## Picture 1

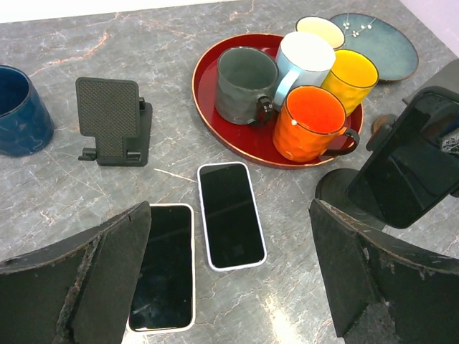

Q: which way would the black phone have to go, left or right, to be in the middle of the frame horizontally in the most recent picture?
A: left
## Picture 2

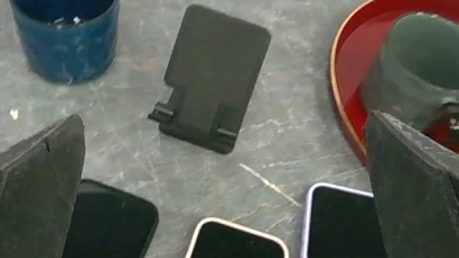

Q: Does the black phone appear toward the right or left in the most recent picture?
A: left
